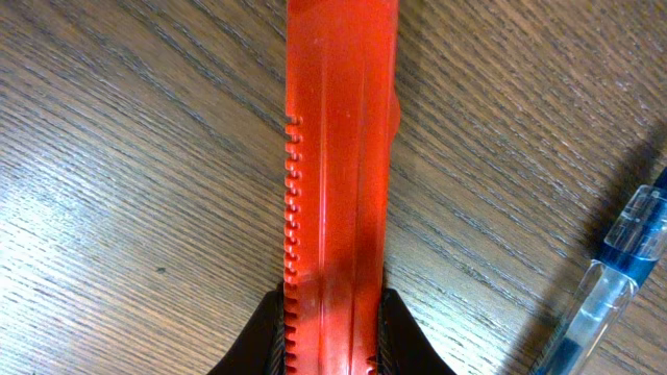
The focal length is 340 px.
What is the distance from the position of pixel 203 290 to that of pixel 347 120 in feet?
0.207

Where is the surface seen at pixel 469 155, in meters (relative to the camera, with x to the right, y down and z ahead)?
(0.035, -0.009, 0.088)

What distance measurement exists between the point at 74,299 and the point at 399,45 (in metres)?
0.112

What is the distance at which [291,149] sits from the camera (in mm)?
75

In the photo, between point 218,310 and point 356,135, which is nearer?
point 356,135

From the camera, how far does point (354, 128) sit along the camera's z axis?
74 mm

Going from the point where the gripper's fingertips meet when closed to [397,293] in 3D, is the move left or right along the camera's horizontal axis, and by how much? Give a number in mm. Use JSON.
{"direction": "right", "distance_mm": 19}

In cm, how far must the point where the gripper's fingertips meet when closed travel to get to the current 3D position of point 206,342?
3.9

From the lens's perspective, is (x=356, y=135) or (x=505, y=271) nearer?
(x=356, y=135)

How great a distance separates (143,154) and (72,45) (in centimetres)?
2.9

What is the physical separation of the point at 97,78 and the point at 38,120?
19mm

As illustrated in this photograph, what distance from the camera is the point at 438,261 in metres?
0.096

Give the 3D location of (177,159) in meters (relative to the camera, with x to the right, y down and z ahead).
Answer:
(-0.040, -0.007, 0.086)

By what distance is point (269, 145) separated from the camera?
3.37 inches

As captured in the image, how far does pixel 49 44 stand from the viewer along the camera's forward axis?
0.257ft

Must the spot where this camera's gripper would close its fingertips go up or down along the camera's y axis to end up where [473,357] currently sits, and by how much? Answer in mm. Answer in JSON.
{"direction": "down", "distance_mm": 19}

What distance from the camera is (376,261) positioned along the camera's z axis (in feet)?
0.268

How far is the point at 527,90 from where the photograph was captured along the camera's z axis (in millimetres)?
84

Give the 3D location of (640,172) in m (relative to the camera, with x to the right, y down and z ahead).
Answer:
(0.083, -0.004, 0.090)

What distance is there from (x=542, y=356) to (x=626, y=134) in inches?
2.76

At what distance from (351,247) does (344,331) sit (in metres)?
0.022

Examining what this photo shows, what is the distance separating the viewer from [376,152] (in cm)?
7.6

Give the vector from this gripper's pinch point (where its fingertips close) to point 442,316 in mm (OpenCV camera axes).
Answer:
(33, 4, 5)

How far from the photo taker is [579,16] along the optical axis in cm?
8.0
